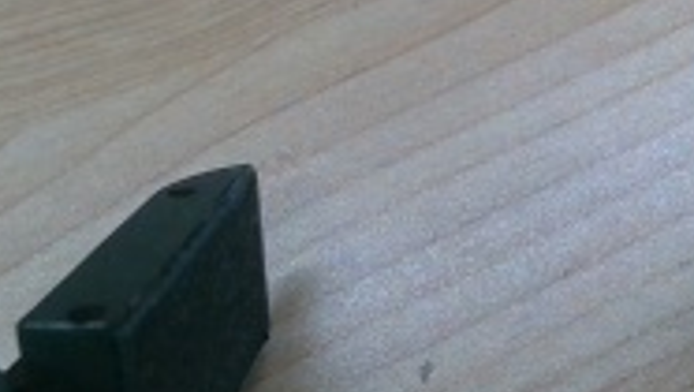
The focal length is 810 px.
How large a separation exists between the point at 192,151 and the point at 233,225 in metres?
0.047

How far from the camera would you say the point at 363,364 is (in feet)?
0.363

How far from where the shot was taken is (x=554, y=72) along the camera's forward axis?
0.132m

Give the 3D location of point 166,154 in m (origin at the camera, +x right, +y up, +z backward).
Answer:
(-0.028, 0.007, -0.135)

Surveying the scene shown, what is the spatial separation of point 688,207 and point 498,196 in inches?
1.14

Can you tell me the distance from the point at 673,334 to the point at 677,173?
0.027 meters

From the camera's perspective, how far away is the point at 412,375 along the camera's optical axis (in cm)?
10.9

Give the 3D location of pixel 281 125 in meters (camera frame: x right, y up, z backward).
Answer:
(-0.010, 0.012, -0.135)

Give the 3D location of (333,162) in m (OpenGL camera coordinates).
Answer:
(-0.002, 0.005, -0.129)

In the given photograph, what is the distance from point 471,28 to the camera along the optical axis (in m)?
0.140

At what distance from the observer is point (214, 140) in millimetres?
135

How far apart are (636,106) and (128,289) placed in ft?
0.289

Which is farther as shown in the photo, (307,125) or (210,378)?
(307,125)

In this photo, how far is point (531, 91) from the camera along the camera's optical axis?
0.429 ft

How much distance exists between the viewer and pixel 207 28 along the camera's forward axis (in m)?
0.149

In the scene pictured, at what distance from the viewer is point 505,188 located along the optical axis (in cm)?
12.2

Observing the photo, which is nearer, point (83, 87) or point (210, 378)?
point (210, 378)

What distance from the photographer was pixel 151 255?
7.7 centimetres

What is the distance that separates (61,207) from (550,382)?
0.078 metres

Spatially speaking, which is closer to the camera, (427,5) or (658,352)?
(658,352)
